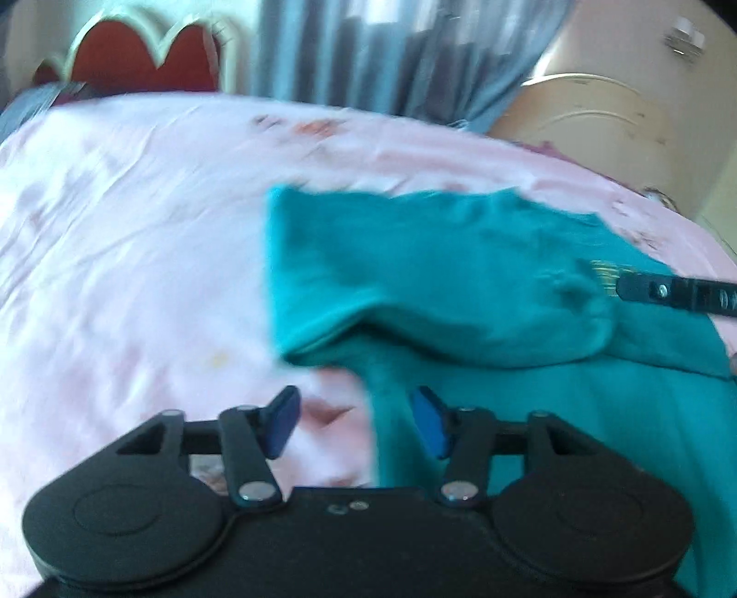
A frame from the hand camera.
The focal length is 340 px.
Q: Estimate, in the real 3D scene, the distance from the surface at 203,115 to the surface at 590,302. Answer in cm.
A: 49.7 cm
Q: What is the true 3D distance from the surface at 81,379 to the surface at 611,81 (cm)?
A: 211.9 cm
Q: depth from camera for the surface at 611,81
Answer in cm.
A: 108.7 cm
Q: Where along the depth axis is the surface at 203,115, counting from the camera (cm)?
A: 37.0 cm
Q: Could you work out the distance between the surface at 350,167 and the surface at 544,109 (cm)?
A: 157.4 cm
